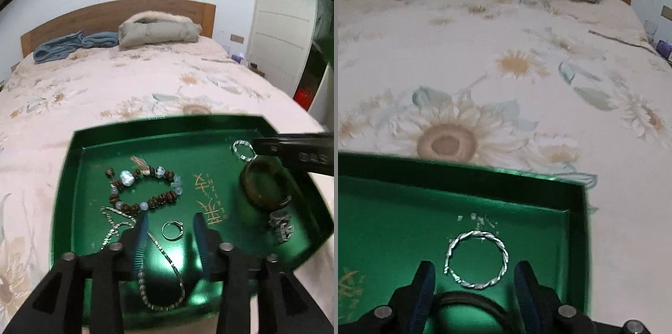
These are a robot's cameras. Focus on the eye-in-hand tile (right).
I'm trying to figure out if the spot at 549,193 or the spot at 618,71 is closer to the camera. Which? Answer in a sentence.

Of the spot at 618,71 and the spot at 549,193, the one nearer the lens is the spot at 549,193.

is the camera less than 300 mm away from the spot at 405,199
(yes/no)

Yes

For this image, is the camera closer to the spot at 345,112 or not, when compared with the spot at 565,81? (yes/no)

Yes

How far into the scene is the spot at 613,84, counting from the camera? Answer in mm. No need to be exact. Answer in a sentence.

From the viewpoint of this photo, the spot at 613,84 is 339 mm away.

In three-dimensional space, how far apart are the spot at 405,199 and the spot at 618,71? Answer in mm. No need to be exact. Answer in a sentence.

A string stretched from the spot at 405,199 to the spot at 618,71 would measure 420 mm.

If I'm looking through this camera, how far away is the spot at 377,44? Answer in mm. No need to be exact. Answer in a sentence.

Looking through the camera, the spot at 377,44 is about 394 mm away.

